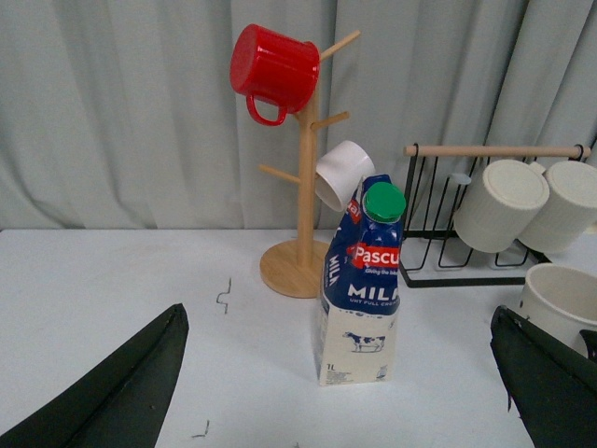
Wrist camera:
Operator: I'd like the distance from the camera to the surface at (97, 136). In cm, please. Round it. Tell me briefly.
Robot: It's about 51 cm away.
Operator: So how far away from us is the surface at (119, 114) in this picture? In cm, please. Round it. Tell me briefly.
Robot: Maybe 50 cm.
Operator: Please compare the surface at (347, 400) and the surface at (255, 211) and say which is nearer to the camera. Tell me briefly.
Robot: It looks like the surface at (347, 400) is nearer.
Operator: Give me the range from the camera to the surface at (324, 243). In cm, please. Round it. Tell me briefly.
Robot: Maybe 58 cm.
